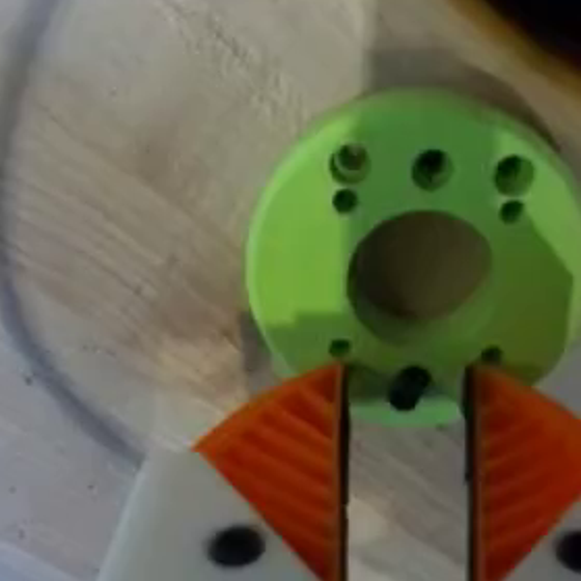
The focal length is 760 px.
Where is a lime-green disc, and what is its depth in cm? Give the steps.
Location: (416, 152)
Edge pixels: (262, 329), (572, 178)
Size in pixels = sqrt((572 - 262)^2 + (329 - 178)^2) = 345 px
Real size: about 8.5 cm
Depth = focal length * real size / size in pixels = 760 * 8.5 / 345 = 18.7 cm
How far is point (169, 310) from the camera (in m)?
0.21
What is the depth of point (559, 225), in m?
0.18
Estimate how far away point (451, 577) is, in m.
0.27
